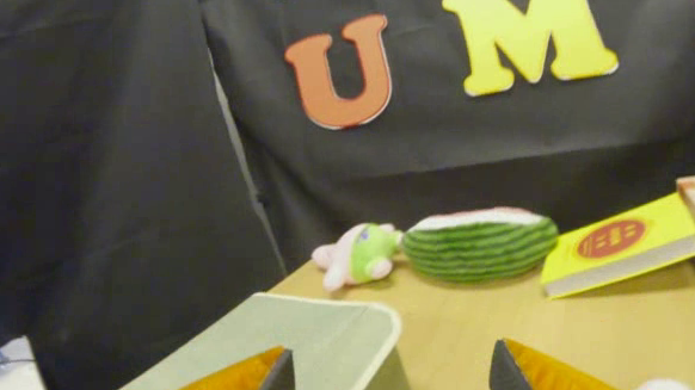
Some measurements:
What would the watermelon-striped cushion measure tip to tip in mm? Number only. 296
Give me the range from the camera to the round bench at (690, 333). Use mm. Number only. 387
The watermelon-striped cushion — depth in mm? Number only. 666
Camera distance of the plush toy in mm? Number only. 793
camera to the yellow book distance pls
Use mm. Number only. 568
